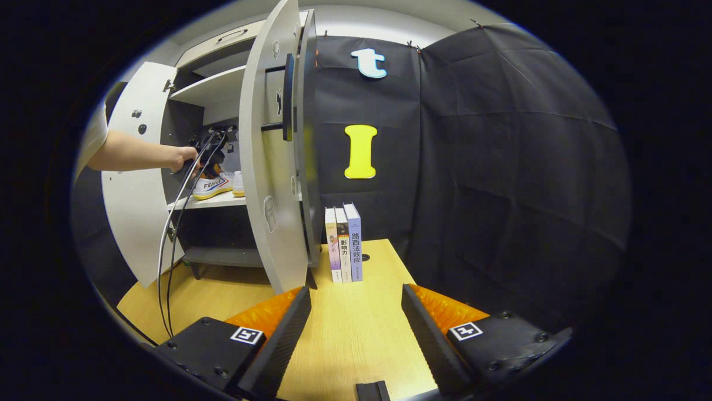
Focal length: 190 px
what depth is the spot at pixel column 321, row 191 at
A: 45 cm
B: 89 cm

B

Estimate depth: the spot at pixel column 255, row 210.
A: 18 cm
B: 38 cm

A

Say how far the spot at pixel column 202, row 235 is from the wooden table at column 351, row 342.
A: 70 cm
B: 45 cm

A

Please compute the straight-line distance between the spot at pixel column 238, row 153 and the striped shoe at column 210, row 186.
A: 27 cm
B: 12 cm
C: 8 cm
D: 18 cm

A

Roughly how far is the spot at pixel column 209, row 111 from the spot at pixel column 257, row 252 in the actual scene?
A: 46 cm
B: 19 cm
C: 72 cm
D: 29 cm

C

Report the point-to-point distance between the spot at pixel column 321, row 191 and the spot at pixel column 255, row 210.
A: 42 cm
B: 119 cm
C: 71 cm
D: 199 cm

C

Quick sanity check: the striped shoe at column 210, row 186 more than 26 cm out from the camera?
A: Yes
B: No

A

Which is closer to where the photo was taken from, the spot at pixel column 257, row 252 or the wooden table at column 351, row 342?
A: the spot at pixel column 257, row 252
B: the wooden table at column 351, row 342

B

